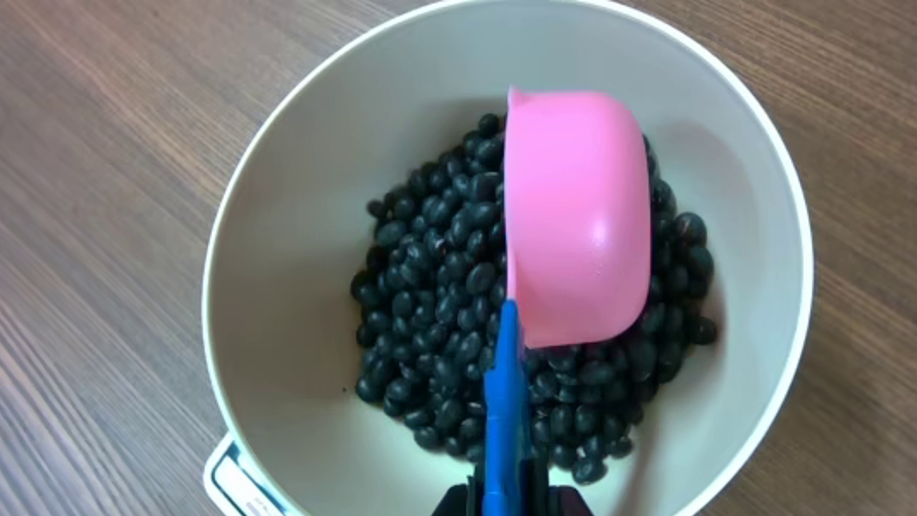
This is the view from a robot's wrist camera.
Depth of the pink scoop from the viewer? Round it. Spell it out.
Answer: Six inches.
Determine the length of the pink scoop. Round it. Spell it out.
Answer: Three inches.
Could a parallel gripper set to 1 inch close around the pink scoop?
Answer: No.
